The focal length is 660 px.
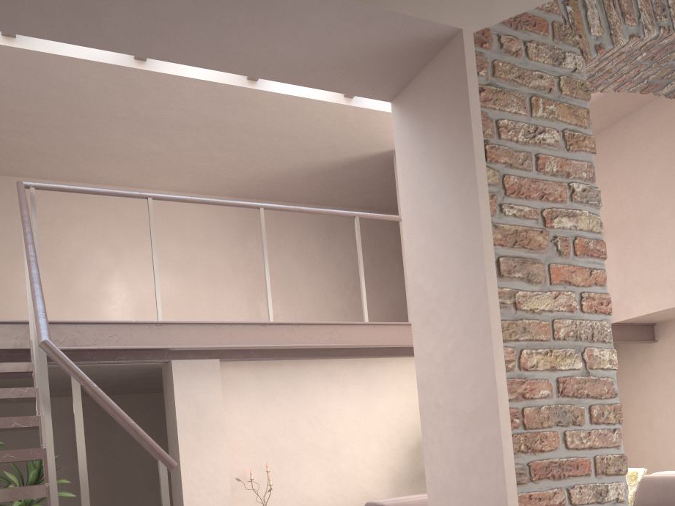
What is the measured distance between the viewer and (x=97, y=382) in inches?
256

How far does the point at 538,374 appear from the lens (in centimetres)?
174

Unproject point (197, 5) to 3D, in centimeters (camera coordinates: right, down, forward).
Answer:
(-32, -55, 177)

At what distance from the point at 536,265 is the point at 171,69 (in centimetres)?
471

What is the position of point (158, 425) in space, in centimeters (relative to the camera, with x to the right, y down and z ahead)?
(-214, 201, 778)

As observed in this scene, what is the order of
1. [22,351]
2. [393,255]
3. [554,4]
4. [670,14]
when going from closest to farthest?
[554,4]
[670,14]
[22,351]
[393,255]

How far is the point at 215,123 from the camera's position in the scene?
22.0 feet

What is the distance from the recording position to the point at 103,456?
7.42 m

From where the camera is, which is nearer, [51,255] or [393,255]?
[51,255]

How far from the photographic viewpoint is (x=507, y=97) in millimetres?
1936

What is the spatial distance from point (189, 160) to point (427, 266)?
5762mm

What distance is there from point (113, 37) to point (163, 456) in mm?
1593

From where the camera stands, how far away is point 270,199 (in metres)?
8.57

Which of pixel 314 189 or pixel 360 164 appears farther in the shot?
pixel 314 189

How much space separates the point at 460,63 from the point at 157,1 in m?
0.76

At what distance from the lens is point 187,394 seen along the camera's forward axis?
5485mm

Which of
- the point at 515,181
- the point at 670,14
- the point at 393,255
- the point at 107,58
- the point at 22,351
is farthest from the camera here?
the point at 393,255

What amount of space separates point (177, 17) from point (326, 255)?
6940 mm

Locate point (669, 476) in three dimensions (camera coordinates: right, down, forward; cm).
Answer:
(279, 181, 519)

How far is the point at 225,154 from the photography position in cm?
732

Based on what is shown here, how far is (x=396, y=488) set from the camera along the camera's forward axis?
6204mm

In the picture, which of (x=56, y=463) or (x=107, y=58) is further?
(x=56, y=463)

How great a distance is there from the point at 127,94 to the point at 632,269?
5008 mm
